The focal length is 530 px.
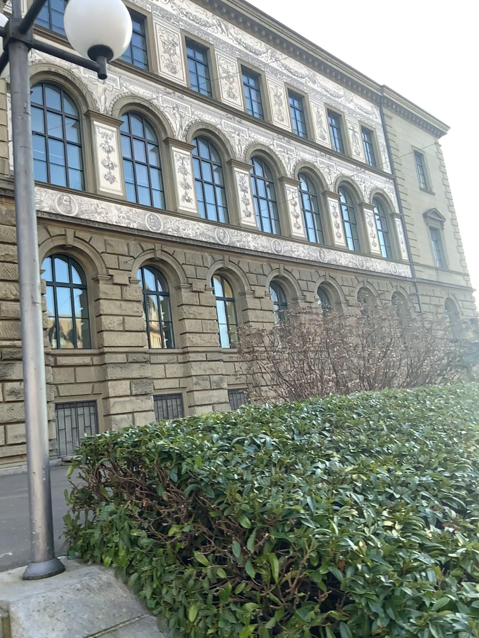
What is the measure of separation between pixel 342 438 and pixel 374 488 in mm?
477

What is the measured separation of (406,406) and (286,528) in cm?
169

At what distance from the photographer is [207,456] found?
2.42m

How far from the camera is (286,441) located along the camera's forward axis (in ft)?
8.73

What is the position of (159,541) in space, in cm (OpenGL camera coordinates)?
(-37, -106, -247)

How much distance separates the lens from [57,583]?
2557 millimetres

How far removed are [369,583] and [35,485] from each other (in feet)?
5.97

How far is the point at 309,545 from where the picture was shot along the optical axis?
1.95 metres

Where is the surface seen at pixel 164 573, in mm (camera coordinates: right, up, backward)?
(-330, -1169, -2375)

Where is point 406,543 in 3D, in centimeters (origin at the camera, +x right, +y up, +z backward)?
(62, -86, -197)

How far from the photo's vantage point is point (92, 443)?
3141 mm

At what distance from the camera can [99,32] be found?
3744 mm

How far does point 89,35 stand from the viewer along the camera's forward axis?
374 centimetres

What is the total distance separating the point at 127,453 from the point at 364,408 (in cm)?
149

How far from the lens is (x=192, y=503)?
2.39m

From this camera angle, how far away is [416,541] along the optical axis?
77.9 inches

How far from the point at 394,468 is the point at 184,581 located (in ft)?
3.55
